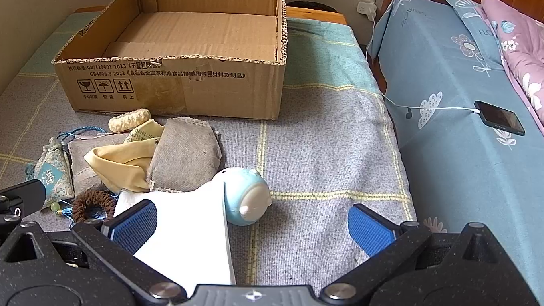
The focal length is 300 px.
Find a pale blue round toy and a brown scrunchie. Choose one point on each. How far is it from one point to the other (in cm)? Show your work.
Pale blue round toy: at (247, 192), depth ≈ 21.9 cm
Brown scrunchie: at (87, 203), depth ≈ 23.1 cm
Offset in the image plane ≈ 14.5 cm
Depth offset = 23.1 - 21.9 = 1.2 cm
Distance = √(offset in the image plane² + depth offset²) = √(14.5² + 1.2²) = 14.5 cm
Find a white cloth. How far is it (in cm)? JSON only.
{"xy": [178, 257], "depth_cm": 21.1}
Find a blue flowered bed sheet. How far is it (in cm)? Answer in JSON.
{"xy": [468, 170], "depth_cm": 52.1}
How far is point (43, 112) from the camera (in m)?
0.320
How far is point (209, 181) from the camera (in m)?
0.259
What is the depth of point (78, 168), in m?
0.255
